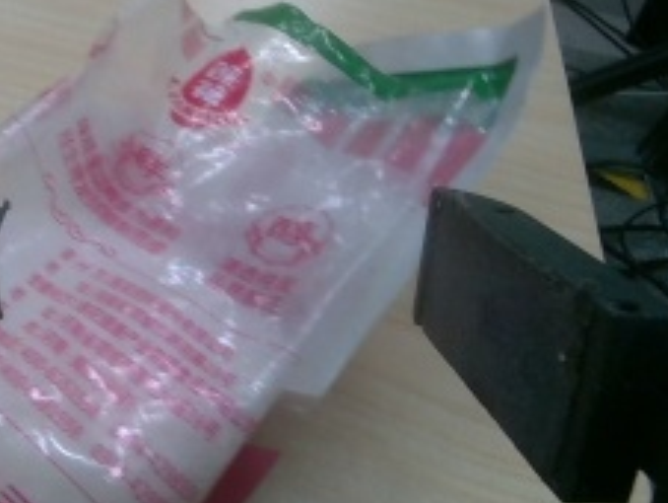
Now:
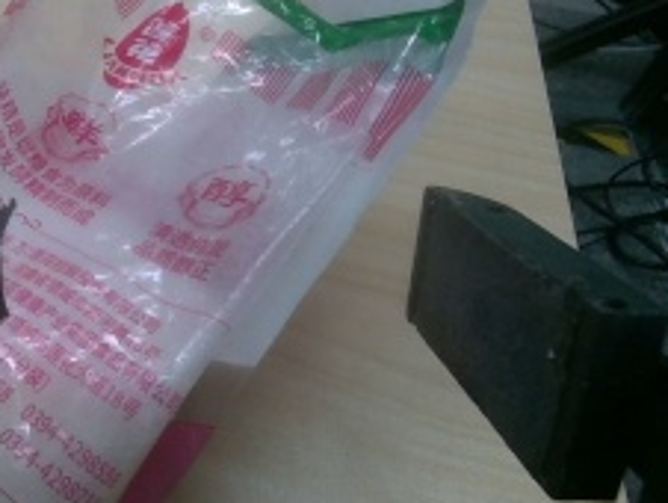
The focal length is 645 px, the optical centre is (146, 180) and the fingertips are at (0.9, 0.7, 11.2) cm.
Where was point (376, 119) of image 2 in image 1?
[433, 168]
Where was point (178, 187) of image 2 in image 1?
[243, 224]
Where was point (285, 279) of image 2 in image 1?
[349, 317]
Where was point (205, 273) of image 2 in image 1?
[275, 307]
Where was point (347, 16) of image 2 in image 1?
[399, 67]
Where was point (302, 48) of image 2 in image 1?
[357, 96]
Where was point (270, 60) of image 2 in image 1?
[327, 106]
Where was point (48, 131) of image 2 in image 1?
[120, 165]
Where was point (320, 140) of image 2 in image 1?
[379, 186]
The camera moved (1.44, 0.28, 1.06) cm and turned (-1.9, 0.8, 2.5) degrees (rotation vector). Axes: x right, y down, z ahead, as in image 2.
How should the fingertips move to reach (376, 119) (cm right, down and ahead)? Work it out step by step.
Same point in image 1: (433, 168)
Lens distortion: small
Without the rotation = (433, 168) rotated by (1.9, -0.8, -2.5) degrees = (421, 134)
Shift in x = 421 - 376 = 45 px
Pixels from centre = 421 - 146 = 275 px
Depth = (focal length · move right - pixels from centre · move ahead) / shift = (645 · 1.44 - 275 · 1.06) / 45 = (928.8 - 291.5) / 45 = 637.3 / 45 = 14.2 cm
Right of the camera = (x - centre x) · depth / focal length = (376 - 146) · 14.2 / 645 = 5.1 cm
Down from the camera = (y - centre y) · depth / focal length = (119 - 180) · 14.2 / 645 = -1.3 cm
Offset = (right, down, depth) - fingertips = (5.1, -1.3, 14.2) - (0.9, 0.7, 11.2) = (4.2, -2.0, 3.0) cm
If I closed now, would that point be between the fingertips? no
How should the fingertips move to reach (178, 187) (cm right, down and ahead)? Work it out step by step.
Same point in image 1: (243, 224)
Lens distortion: small
Without the rotation = (243, 224) rotated by (1.9, -0.8, -2.5) degrees = (235, 198)
Shift in x = 235 - 178 = 57 px
Pixels from centre = 235 - 146 = 89 px
Depth = (focal length · move right - pixels from centre · move ahead) / shift = (645 · 1.44 - 89 · 1.06) / 57 = (928.8 - 94.34) / 57 = 834.46 / 57 = 14.6 cm
Right of the camera = (x - centre x) · depth / focal length = (178 - 146) · 14.6 / 645 = 0.7 cm
Down from the camera = (y - centre y) · depth / focal length = (187 - 180) · 14.6 / 645 = 0.2 cm
Offset = (right, down, depth) - fingertips = (0.7, 0.2, 14.6) - (0.9, 0.7, 11.2) = (-0.2, -0.5, 3.4) cm
If I closed now, would that point be between the fingertips? no
